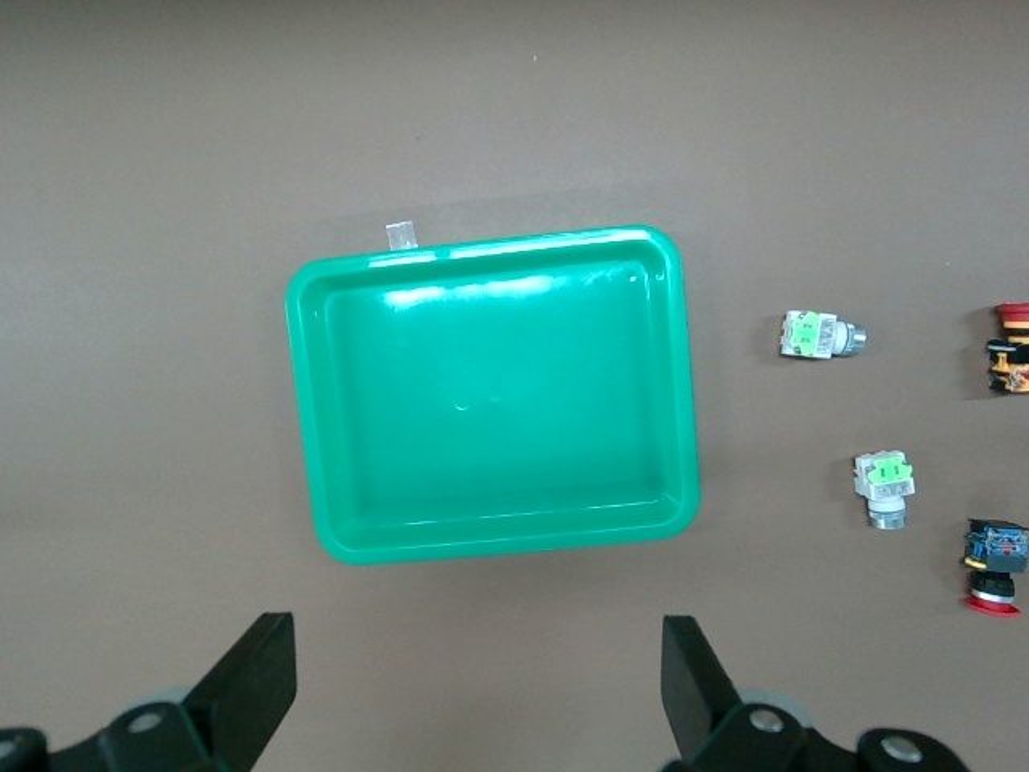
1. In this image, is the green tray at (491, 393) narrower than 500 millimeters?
yep
